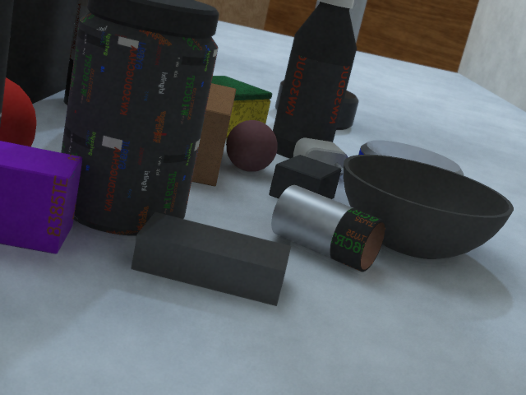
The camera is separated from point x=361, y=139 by 78.3 centimeters.
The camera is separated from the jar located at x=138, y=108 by 38.5 centimeters.
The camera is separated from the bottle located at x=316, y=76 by 62.3 centimeters.
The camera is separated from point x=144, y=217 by 40.9 centimeters.
